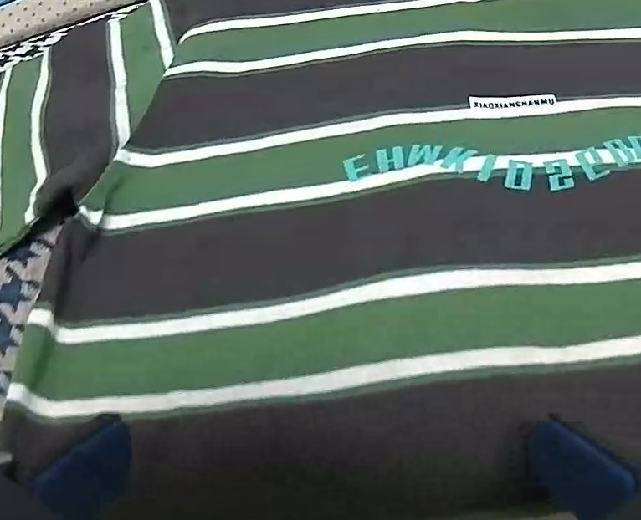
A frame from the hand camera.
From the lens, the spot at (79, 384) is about 204 millimetres away.
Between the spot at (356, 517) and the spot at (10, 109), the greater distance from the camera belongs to the spot at (10, 109).
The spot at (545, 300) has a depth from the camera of 192 millimetres.
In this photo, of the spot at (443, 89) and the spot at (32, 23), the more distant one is the spot at (32, 23).
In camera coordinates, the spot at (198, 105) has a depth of 279 millimetres.
